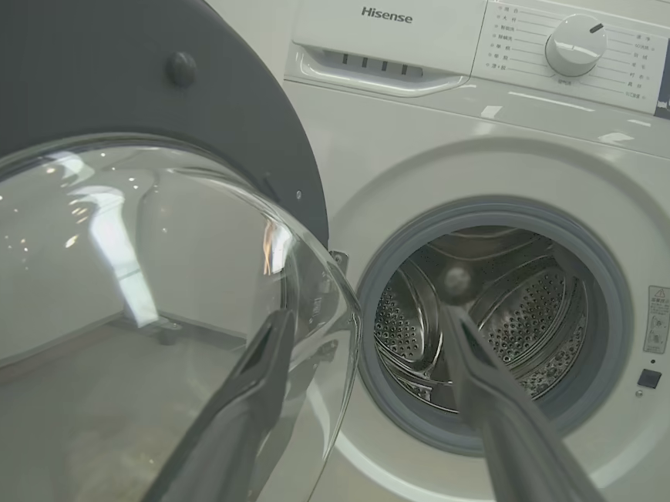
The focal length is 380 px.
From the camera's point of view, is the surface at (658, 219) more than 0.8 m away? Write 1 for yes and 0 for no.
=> 0
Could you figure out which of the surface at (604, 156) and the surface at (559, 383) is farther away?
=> surface at (559, 383)
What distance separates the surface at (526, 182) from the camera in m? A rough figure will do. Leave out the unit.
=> 0.38
